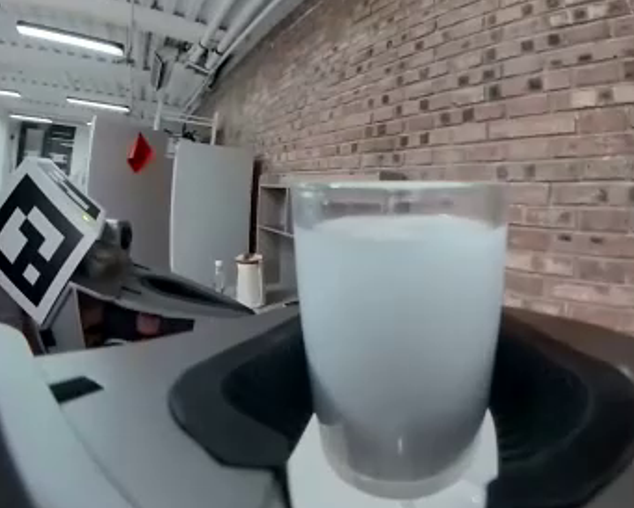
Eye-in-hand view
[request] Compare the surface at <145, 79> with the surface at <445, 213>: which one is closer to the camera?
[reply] the surface at <445, 213>
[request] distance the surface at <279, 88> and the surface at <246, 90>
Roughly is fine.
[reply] 0.7 m
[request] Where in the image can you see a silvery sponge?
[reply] no silvery sponge in view
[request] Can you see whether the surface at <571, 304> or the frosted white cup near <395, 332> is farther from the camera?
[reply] the surface at <571, 304>
